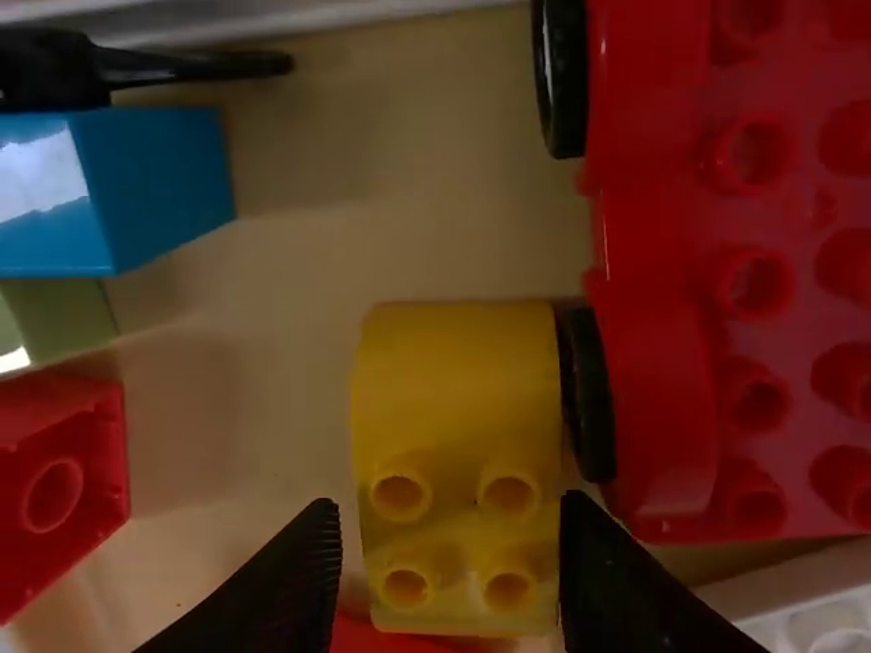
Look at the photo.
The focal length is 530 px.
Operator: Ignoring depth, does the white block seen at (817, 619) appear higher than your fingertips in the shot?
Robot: no
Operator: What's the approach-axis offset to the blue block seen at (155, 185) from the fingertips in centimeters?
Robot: 0.6
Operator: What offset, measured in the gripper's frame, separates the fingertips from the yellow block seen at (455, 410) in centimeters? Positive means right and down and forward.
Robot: 0.1, -2.8, -0.5
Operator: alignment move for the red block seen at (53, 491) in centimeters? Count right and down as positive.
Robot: -7.4, -0.3
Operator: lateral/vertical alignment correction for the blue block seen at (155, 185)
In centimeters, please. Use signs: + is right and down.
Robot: -4.1, -5.8
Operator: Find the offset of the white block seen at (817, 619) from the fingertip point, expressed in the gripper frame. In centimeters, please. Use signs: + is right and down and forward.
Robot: 6.3, 1.1, -1.1
